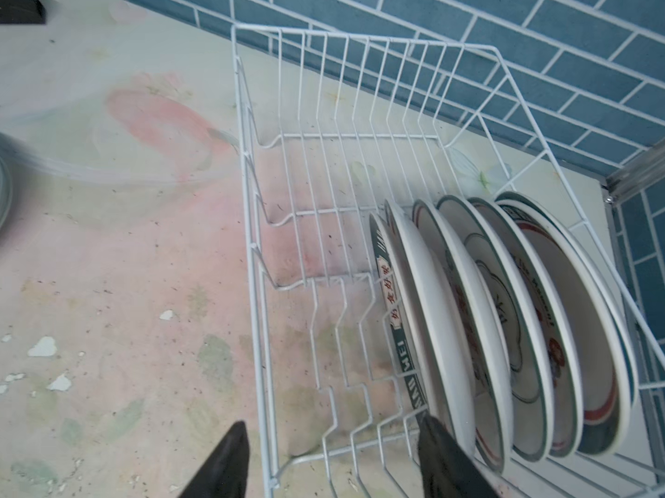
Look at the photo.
Seen from the camera, the surface at (46, 165) lies at a depth of 35 centimetres.
Seen from the camera, the surface at (304, 332) lies at a depth of 33 centimetres.
Seen from the camera, the surface at (330, 49) lies at a depth of 51 centimetres.
Seen from the camera, the surface at (207, 290) lies at a depth of 32 centimetres.
Seen from the camera, the surface at (535, 29) lies at a depth of 42 centimetres.
Seen from the camera, the surface at (642, 177) lies at a depth of 52 centimetres.
The surface at (628, 201) is at a depth of 55 centimetres.
